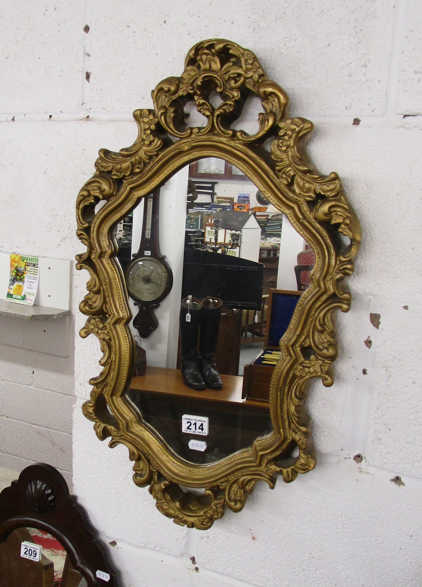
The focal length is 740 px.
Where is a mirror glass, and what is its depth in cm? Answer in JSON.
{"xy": [211, 308], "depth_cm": 120.8}
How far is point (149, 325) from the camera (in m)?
1.259
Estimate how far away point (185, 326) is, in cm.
122.9
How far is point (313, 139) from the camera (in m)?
1.159
